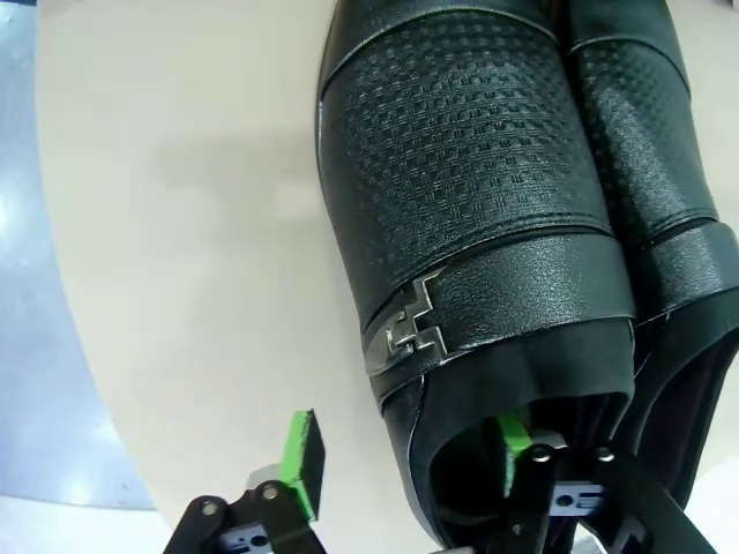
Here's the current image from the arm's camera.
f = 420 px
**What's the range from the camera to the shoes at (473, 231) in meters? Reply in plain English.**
Roughly 0.103 metres from the viewpoint.

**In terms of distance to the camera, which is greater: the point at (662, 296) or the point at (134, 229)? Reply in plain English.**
The point at (134, 229) is the more distant one.

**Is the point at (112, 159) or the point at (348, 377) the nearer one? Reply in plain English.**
The point at (112, 159) is nearer the lens.

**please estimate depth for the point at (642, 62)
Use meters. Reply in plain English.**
I'd say 0.119 metres.

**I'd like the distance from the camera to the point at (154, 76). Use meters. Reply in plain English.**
Its depth is about 0.132 metres.

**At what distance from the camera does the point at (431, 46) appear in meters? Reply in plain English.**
It's 0.108 metres away.

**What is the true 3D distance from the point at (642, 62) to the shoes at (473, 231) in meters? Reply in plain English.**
I'd say 0.108 metres.

